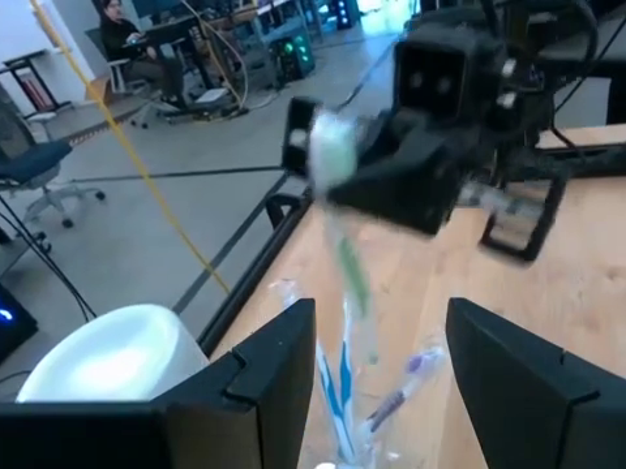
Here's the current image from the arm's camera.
Q1. What depth would a depth sensor at the camera report for the spot at [442, 379]?
A1. 0.42 m.

Q2. depth from camera for the spot at [327, 50]
A2. 5.37 m.

Q3. Do you think the spot at [119, 65] or the spot at [103, 261] is closer to the camera?
A3. The spot at [103, 261].

Q4. The spot at [254, 216] is how far from the camera?
A4. 2.58 m.

Q5. As seen in the photo, which lies farther from the camera: the spot at [344, 439] or the spot at [269, 280]?
A5. The spot at [269, 280].

Q6. Measure how far the spot at [103, 261] and the spot at [269, 280] are from each other.
A6. 2.38 m.

